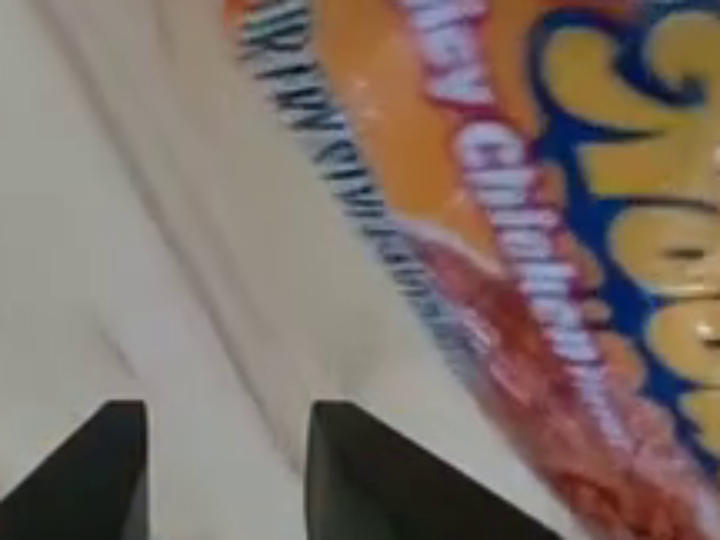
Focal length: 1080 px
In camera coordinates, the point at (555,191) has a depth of 14.0 centimetres.
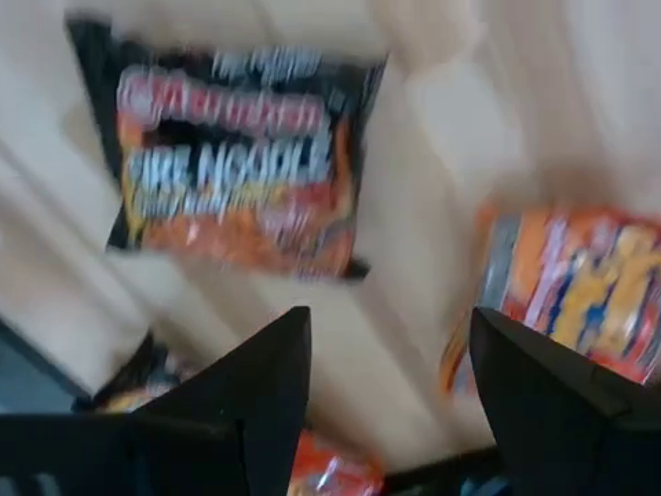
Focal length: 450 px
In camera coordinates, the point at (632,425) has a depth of 5.3 centimetres.
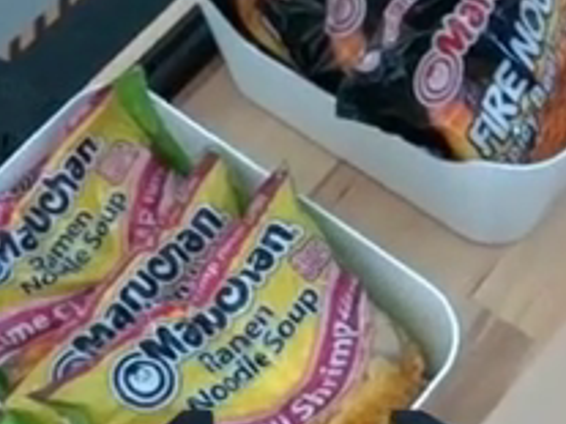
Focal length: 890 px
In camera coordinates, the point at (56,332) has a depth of 35.1 centimetres.
